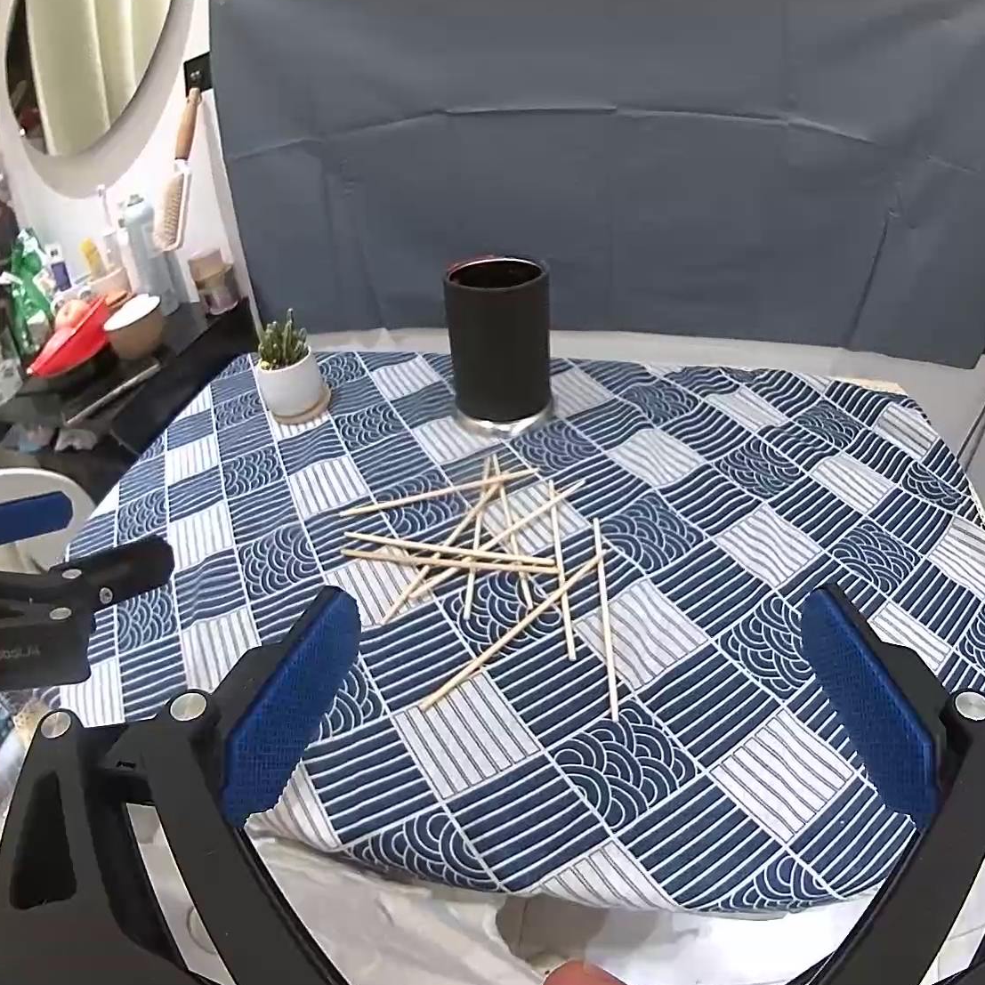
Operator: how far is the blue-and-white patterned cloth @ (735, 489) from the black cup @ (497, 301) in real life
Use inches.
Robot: 11
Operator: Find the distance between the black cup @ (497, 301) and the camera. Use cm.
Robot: 50
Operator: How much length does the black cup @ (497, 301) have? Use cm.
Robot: 18
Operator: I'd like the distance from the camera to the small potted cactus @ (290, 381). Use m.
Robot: 0.57
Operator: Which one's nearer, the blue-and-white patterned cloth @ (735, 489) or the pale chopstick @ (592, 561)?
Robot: pale chopstick
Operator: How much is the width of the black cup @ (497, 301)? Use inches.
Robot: 4
